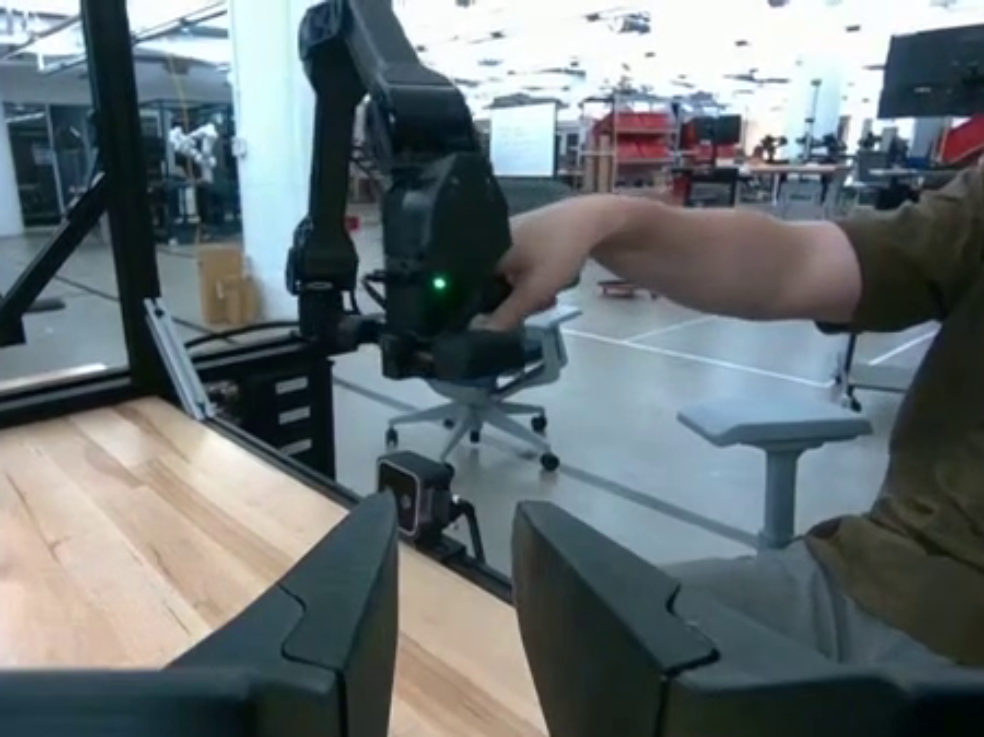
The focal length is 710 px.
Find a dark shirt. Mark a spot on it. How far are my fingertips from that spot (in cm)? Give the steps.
Where the fingertips would meet: pixel (456, 524), depth ~ 11.0 cm
Dark shirt: pixel (961, 556), depth ~ 48.7 cm
Forward = object depth - fingertip depth = 48.7 - 11.0 = 37.7 cm
Right of the fingertips ~ 38.6 cm
Down from the fingertips ~ 8.9 cm
Total distance = sqrt(forward**2 + right**2 + down**2) = sqrt(37.7**2 + 38.6**2 + 8.9**2) = 54.7 cm
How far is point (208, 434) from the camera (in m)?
0.690
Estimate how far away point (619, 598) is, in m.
0.072
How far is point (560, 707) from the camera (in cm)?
8.4
